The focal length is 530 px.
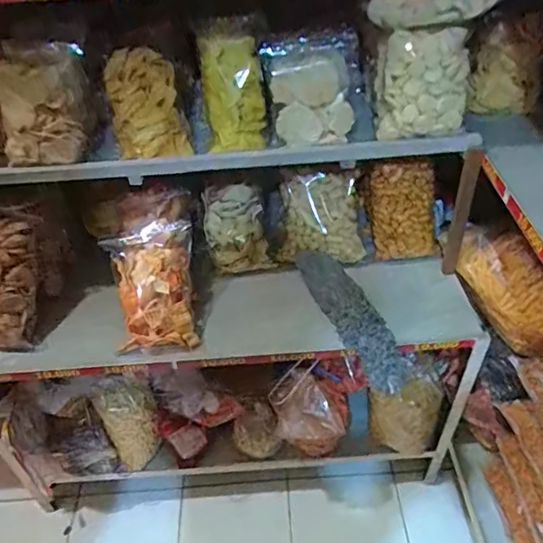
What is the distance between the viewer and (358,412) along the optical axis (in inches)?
50.82

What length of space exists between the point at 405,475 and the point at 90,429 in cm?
84.8

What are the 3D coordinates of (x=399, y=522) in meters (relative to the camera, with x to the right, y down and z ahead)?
(0.339, 0.663, 1.389)

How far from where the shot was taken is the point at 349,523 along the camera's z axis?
138.6 cm

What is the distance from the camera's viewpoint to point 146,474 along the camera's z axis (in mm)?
1356

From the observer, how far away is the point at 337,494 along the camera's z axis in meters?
1.448

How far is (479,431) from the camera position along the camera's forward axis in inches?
47.96

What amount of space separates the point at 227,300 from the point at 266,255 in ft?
0.457

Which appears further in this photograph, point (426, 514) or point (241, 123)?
point (426, 514)

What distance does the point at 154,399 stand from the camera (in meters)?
1.272

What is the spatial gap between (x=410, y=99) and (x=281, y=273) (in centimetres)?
47.6

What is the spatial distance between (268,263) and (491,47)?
2.115 feet

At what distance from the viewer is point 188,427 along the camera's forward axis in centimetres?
129.9

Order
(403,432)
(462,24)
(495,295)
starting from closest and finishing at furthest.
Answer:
(462,24) < (495,295) < (403,432)

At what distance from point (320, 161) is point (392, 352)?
1.266ft

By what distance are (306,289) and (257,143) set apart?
0.343 metres

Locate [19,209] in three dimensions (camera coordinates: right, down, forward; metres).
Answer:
(-0.515, -0.128, 1.076)

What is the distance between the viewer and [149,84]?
38.68 inches

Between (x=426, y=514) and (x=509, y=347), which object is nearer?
(x=509, y=347)

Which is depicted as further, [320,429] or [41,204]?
[320,429]

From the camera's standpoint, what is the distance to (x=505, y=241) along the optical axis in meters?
1.127

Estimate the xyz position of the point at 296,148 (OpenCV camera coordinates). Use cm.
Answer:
(4.7, -23.4, 100.2)

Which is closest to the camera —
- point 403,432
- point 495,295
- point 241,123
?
point 241,123
